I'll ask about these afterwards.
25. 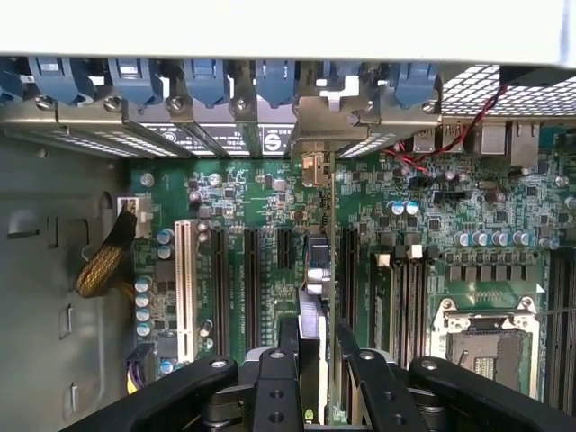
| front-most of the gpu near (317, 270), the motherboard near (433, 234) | gpu |
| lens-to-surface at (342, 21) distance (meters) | 0.071 |
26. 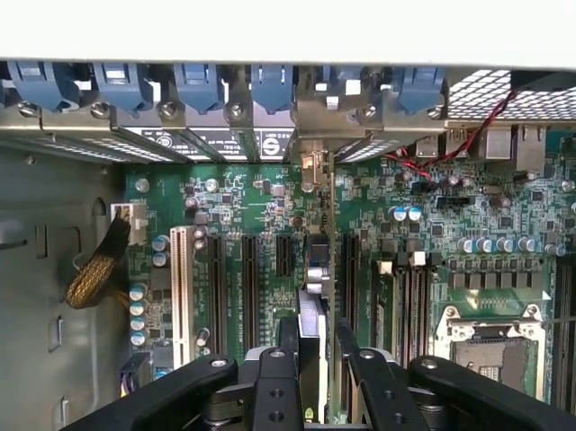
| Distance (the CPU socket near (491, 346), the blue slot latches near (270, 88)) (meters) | 0.225 |
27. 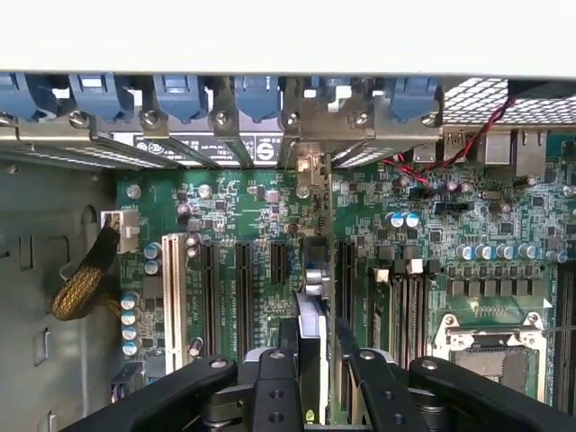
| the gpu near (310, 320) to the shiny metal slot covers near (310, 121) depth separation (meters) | 0.031 |
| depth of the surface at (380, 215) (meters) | 0.217 |
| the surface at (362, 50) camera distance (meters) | 0.061 |
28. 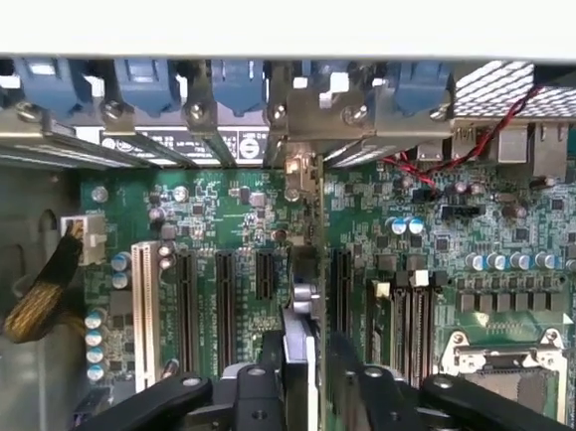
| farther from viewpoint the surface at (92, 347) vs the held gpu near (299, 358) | surface at (92, 347) |
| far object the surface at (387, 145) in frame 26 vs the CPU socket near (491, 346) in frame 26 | CPU socket near (491, 346) in frame 26 |
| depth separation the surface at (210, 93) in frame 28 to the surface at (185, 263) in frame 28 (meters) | 0.103 |
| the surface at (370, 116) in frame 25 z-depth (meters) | 0.116 |
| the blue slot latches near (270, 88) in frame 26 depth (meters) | 0.095 |
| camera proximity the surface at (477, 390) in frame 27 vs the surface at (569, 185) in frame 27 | surface at (477, 390) in frame 27 |
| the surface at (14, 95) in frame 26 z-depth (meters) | 0.100 |
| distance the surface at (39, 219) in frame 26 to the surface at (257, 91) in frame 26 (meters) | 0.112 |
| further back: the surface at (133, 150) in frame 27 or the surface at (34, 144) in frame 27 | surface at (133, 150) in frame 27 |
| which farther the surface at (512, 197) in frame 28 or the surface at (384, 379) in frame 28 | surface at (512, 197) in frame 28 |
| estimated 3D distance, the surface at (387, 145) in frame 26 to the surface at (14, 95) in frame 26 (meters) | 0.124 |
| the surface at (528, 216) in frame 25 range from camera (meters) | 0.234 |
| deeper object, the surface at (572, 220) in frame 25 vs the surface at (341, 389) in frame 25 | surface at (572, 220) in frame 25 |
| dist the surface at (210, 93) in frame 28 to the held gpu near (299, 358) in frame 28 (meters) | 0.085 |
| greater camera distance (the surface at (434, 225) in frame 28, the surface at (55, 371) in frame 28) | surface at (434, 225) in frame 28 |
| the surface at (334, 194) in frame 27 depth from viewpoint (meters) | 0.214 |
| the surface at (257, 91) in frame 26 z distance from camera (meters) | 0.096 |
